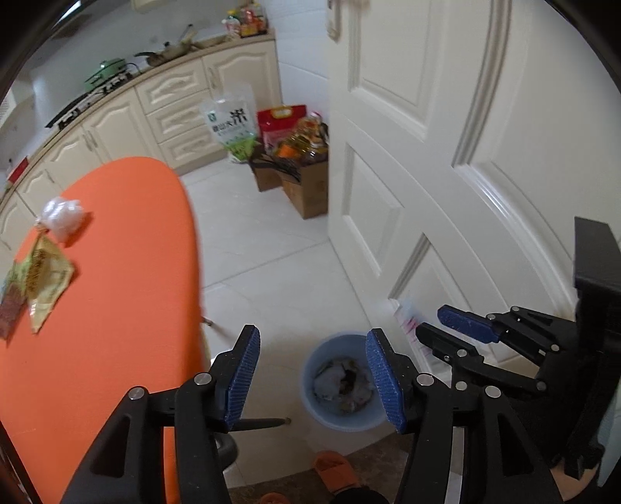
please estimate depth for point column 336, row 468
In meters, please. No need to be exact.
Depth: 0.55 meters.
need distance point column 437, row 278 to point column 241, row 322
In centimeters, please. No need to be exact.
About 70 centimeters.
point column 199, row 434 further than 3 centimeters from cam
Yes.
